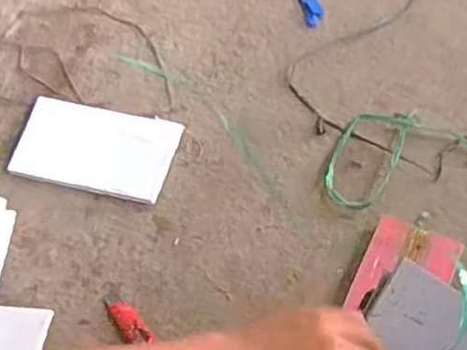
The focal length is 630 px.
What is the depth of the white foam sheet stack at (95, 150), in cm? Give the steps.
Endpoints: (21, 131), (171, 165)
True size ≈ 23.7 cm
Size in the image = √((171 - 21)² + (165 - 131)²) = 154 px
Distance = focal length × true size / size in the image = 630 × 23.7 / 154 = 97.0 cm
